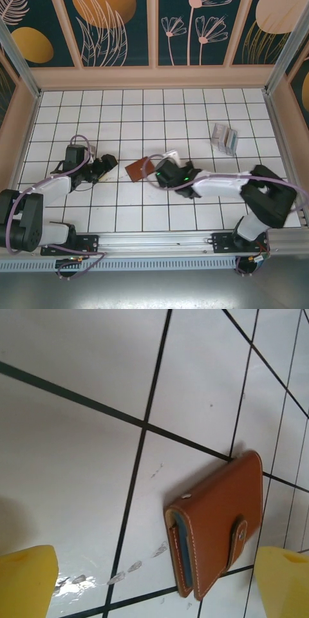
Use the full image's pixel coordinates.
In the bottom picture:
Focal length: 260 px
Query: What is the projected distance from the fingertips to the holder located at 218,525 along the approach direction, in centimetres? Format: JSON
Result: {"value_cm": 7.3}
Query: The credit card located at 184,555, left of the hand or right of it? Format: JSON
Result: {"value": "right"}
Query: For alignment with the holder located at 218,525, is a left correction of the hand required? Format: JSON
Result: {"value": false}
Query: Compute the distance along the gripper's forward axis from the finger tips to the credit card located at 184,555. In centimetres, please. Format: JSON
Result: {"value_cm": 5.3}
